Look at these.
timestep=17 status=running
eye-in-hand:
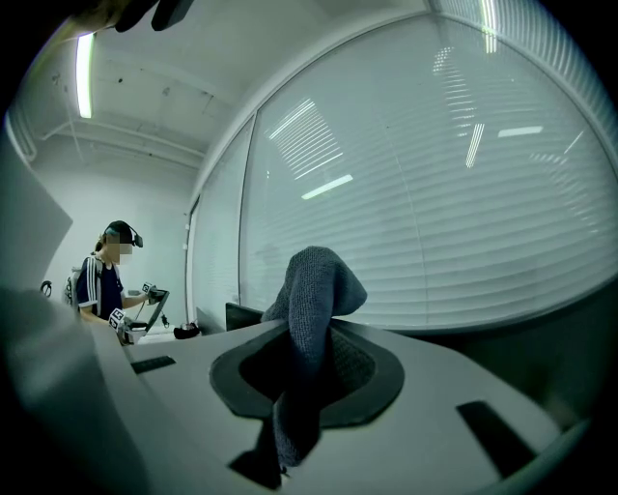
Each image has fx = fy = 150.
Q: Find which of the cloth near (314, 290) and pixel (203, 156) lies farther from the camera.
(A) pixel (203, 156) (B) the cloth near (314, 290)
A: (A)
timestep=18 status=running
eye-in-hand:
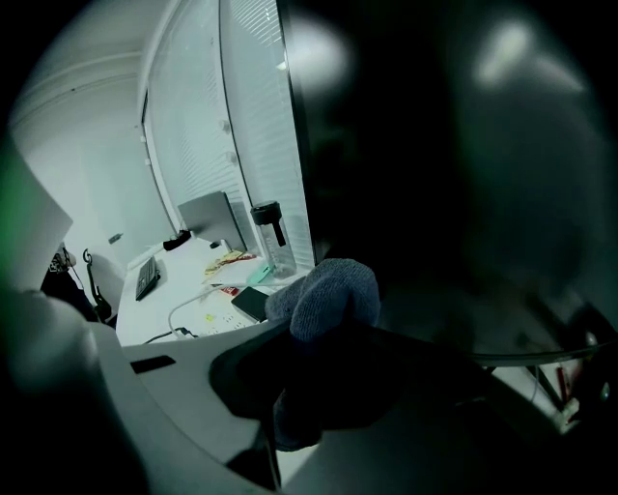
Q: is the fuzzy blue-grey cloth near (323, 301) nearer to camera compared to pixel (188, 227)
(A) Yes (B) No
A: (A)
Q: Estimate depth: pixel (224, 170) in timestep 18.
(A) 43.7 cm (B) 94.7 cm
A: (A)
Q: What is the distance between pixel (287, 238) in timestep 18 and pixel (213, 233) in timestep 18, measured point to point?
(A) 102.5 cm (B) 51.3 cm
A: (B)
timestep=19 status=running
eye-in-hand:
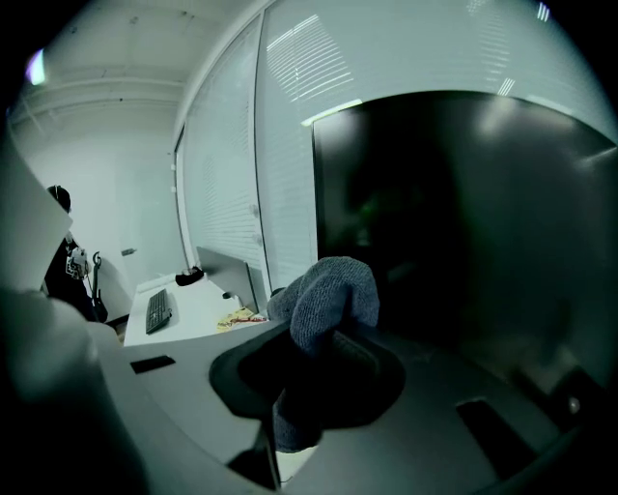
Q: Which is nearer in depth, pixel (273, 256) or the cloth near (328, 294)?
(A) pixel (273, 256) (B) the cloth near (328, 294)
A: (B)
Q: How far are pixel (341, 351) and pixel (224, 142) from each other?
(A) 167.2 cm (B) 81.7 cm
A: (B)
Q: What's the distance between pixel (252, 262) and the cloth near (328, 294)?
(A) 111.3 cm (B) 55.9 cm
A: (B)
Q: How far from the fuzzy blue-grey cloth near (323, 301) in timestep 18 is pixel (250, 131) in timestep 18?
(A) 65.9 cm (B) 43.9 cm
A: (B)
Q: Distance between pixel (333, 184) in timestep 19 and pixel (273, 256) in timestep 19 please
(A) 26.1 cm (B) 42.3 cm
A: (B)
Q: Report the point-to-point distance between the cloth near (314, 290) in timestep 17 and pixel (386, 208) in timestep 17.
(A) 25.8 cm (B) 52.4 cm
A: (A)
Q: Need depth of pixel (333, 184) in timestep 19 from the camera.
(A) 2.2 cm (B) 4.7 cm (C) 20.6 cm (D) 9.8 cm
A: (D)
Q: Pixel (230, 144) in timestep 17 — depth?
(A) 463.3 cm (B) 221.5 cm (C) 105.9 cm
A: (C)
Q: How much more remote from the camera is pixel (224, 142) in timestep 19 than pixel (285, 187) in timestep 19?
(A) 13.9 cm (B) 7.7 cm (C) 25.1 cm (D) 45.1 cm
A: (A)
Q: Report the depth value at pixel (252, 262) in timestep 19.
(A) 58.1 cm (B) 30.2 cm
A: (A)
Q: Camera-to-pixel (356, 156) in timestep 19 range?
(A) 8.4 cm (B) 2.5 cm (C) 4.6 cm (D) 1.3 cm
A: (A)
